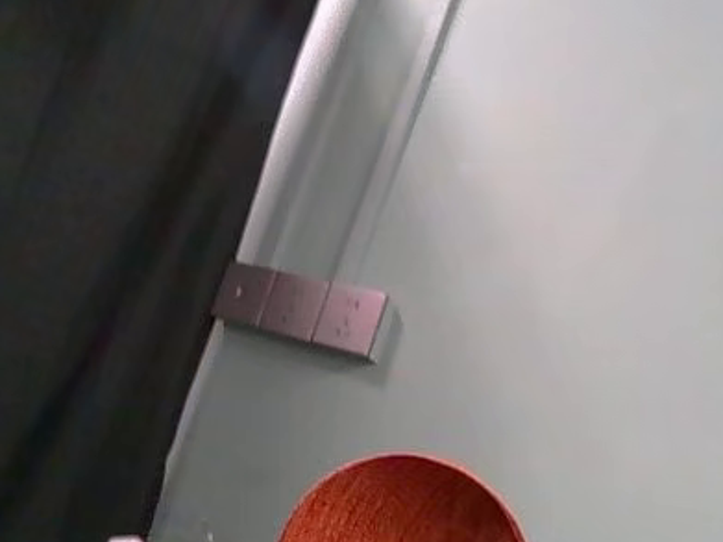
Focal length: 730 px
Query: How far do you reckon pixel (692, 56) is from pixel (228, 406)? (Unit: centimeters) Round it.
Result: Approximately 76 centimetres.
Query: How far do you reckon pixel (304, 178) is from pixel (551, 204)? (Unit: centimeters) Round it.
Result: Approximately 38 centimetres.
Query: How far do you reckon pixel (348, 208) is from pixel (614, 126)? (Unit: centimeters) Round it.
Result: Approximately 37 centimetres.
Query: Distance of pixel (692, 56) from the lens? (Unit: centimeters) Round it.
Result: Approximately 95 centimetres.
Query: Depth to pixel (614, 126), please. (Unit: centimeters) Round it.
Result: Approximately 95 centimetres.
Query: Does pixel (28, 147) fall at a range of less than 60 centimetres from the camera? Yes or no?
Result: No.
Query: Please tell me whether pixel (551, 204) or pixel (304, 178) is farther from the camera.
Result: Pixel (304, 178).
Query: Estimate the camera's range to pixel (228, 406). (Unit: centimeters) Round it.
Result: Approximately 100 centimetres.
